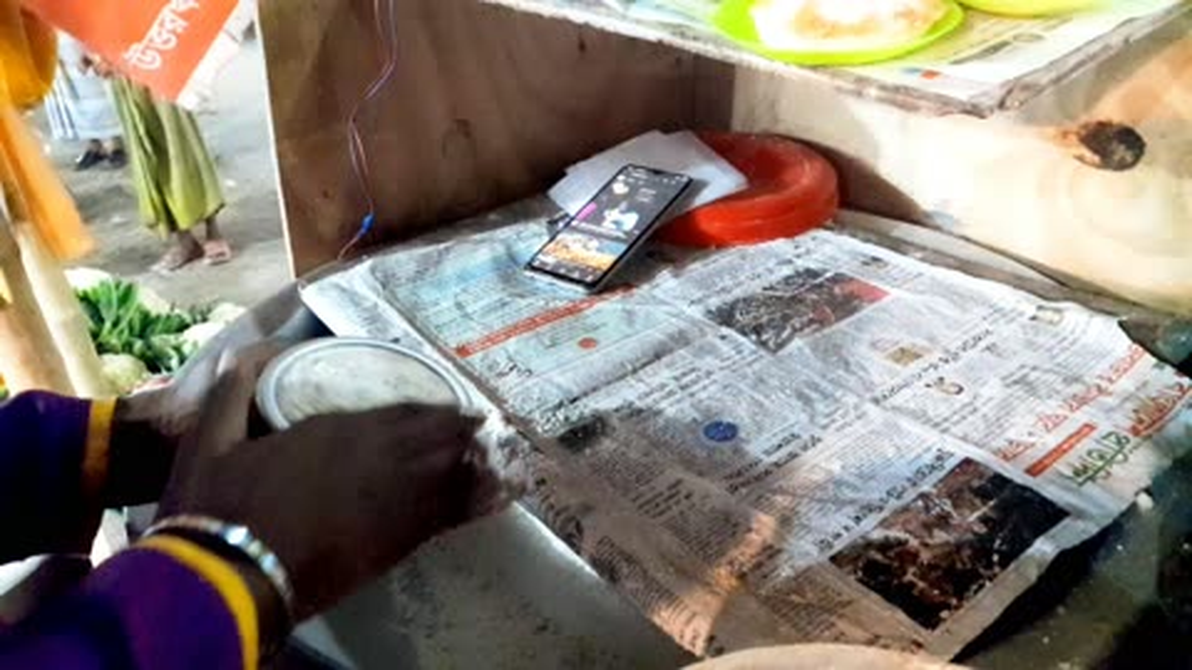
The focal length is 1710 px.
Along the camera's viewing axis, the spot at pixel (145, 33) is one hundred thirty-one centimetres out.
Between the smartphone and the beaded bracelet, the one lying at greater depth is the smartphone.
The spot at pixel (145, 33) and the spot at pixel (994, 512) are seventy-two centimetres apart.
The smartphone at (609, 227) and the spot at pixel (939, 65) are forty-two centimetres apart.
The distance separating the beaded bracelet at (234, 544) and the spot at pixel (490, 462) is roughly eighteen centimetres.
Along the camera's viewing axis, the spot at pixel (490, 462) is one hundred nine centimetres out.
